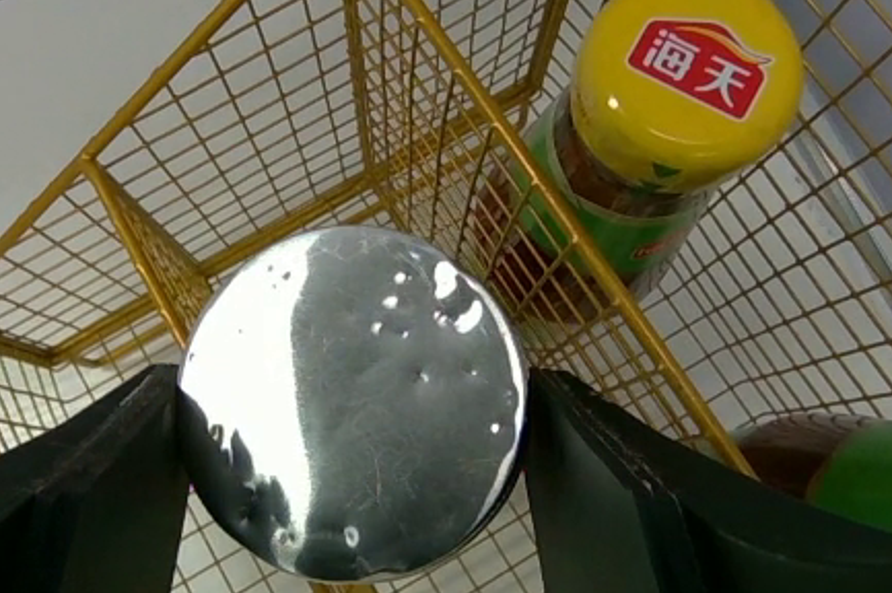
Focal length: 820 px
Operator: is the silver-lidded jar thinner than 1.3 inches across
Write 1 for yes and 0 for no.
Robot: 0
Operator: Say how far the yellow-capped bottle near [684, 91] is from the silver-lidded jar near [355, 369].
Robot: About 2.5 inches
